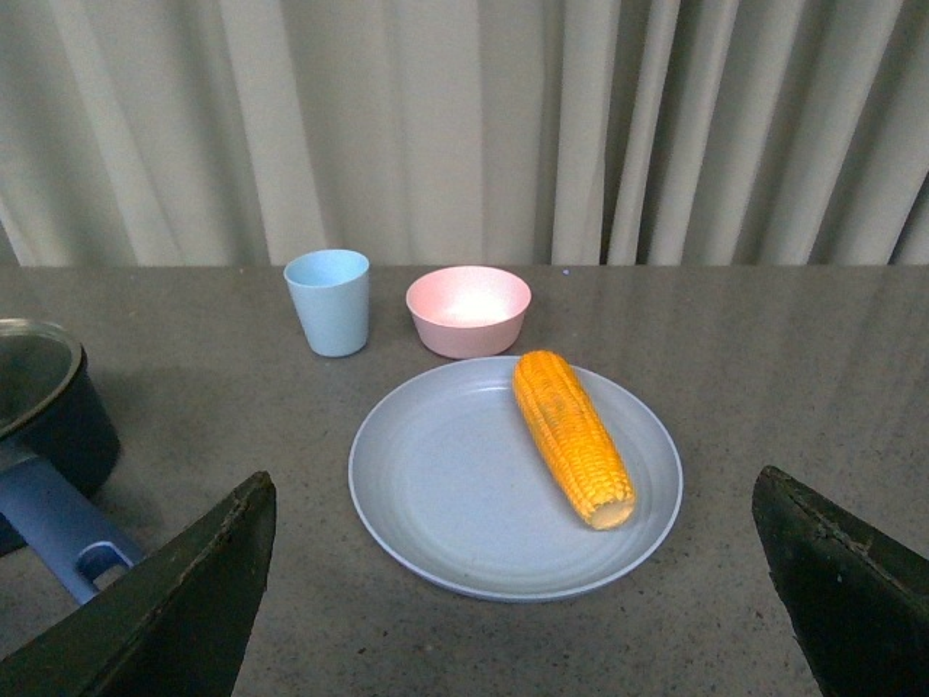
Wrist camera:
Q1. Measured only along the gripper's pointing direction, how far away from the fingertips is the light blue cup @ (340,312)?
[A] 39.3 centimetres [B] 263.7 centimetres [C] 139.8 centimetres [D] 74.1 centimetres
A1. A

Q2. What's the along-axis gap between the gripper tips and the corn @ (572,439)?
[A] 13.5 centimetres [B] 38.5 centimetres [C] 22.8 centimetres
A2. C

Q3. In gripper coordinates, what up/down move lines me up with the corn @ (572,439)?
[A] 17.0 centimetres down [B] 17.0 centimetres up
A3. A

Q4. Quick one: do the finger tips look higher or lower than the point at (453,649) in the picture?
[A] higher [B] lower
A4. A

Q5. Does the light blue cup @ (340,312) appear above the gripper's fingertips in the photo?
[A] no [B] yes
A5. B

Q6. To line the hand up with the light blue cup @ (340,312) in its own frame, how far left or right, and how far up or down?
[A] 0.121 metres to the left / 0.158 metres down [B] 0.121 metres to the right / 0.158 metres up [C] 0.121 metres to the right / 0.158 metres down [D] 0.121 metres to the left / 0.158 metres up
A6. A

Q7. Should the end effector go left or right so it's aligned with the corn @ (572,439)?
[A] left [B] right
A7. B

